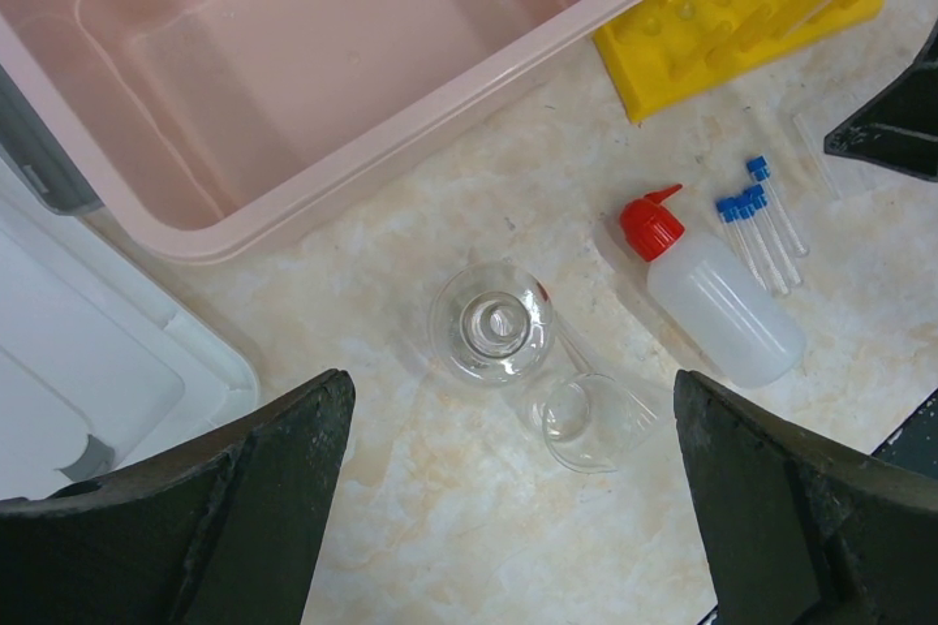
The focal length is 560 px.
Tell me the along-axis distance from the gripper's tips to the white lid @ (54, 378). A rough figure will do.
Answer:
around 106 mm
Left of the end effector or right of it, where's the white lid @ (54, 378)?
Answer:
left
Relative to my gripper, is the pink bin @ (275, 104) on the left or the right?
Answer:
left
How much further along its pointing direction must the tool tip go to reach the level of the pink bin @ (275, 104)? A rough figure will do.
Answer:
around 262 mm
